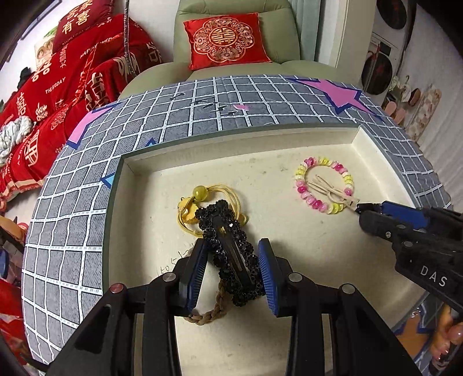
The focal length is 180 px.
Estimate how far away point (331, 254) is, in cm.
12.6
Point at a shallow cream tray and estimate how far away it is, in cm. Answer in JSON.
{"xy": [256, 161], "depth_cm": 18.0}
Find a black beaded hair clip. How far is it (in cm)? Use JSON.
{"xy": [225, 238], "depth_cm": 12.3}
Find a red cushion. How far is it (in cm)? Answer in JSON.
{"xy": [214, 49], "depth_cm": 64.1}
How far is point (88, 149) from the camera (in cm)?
21.9
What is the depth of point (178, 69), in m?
0.633
